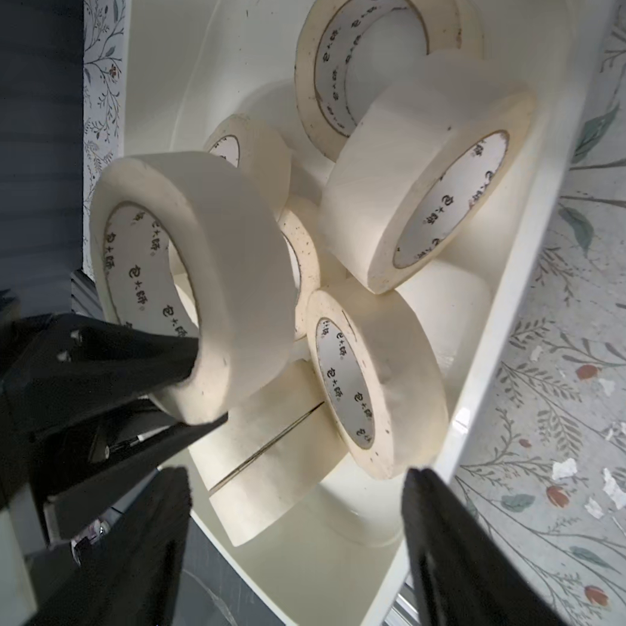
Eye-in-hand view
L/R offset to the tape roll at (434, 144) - Right by 5 cm.
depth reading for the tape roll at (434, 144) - 16 cm.
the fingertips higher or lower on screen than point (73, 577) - Higher.
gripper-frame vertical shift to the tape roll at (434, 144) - Up by 6 cm.
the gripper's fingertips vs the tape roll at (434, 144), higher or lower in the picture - Lower.
